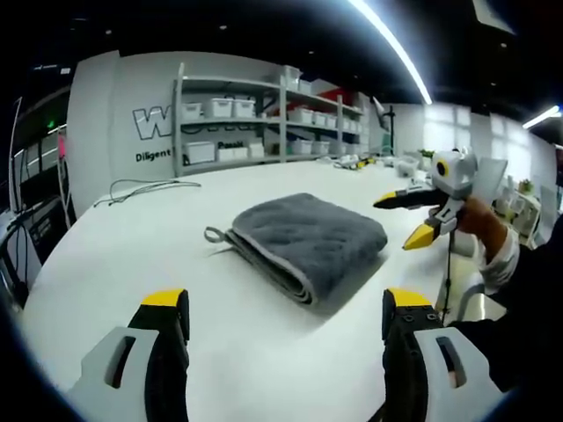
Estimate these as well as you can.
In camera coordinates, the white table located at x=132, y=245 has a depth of 11 in.
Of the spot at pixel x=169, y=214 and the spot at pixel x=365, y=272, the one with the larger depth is the spot at pixel x=169, y=214.
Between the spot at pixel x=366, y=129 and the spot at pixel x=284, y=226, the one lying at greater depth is the spot at pixel x=366, y=129.
